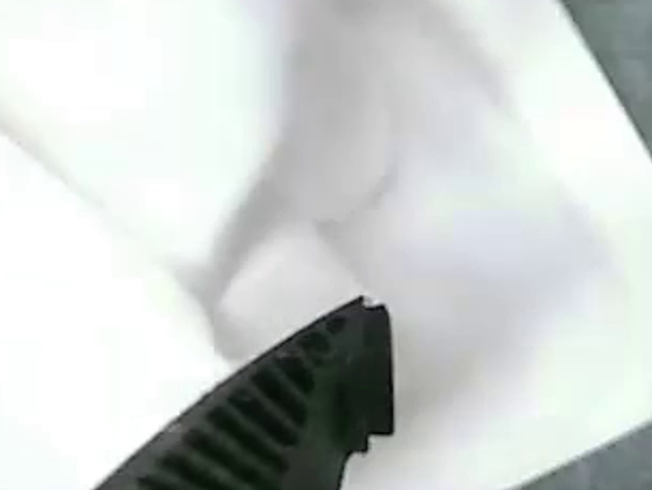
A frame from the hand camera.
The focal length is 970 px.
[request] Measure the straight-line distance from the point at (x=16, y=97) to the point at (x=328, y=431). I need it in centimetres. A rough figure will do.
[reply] That's roughly 9 cm.
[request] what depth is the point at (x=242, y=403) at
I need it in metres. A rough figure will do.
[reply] Roughly 0.11 m from the viewpoint.
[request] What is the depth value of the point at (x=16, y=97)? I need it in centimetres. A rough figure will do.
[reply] 17 cm, roughly.
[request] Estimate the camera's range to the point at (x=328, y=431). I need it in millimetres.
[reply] Its depth is about 113 mm.
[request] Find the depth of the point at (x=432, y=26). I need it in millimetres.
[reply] Roughly 170 mm from the viewpoint.
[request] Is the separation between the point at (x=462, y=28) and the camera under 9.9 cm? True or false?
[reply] false
